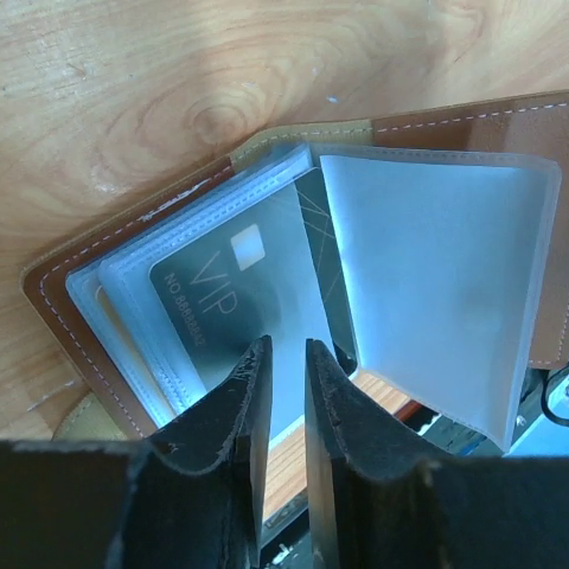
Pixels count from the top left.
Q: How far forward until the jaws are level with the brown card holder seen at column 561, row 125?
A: 2.0 cm.
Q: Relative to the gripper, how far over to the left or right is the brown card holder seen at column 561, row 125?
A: Right: 6.1 cm.
